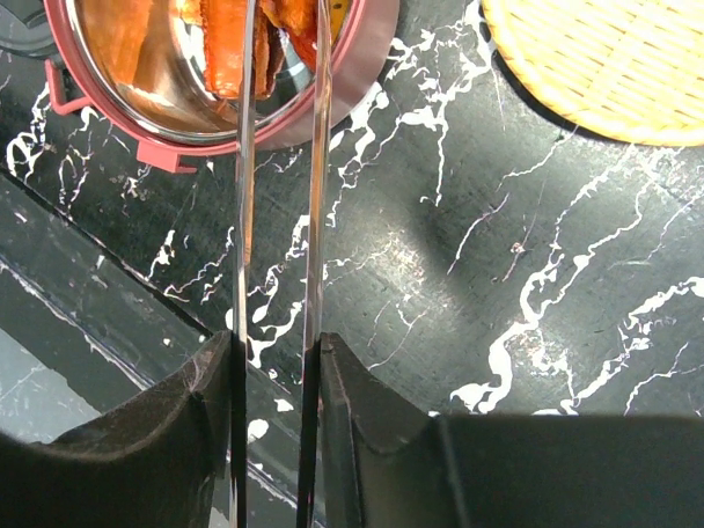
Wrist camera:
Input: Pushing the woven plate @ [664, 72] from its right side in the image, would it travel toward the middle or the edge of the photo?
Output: the middle
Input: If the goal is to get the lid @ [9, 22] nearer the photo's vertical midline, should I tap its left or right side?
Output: left
